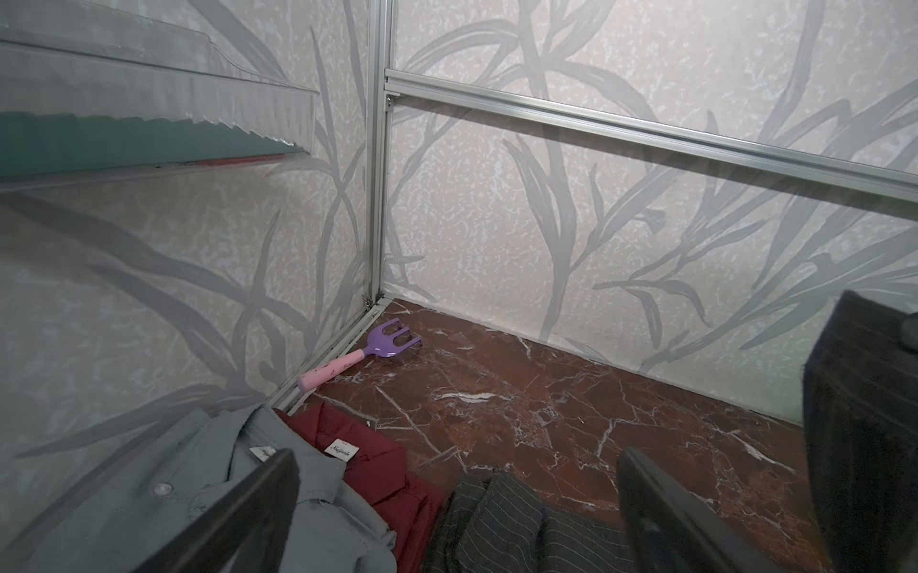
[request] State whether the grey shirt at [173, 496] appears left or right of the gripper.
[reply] left
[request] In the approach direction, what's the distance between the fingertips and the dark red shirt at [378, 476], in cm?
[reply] 17.5
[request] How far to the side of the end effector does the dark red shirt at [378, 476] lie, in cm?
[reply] left 8.6
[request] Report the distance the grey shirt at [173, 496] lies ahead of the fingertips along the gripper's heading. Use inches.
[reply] 4.4
